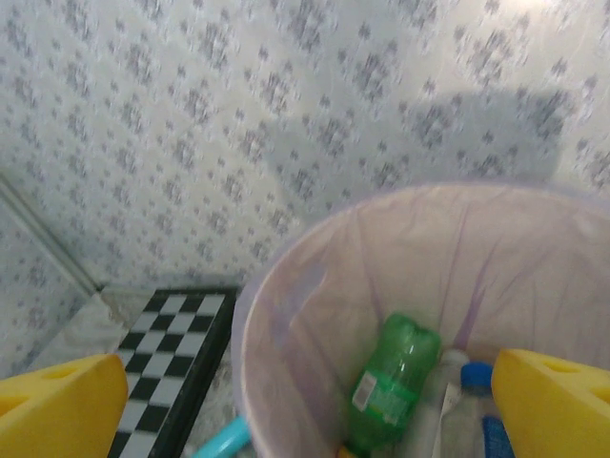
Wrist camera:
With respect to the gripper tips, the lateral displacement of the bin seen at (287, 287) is 15 mm left.
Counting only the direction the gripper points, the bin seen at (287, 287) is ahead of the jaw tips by 181 mm.
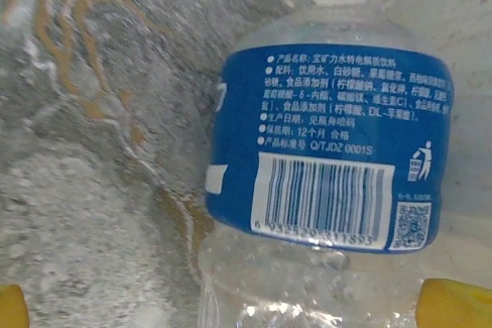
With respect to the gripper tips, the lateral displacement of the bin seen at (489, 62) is 75 mm right.
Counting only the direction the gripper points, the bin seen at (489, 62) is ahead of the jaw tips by 40 mm.
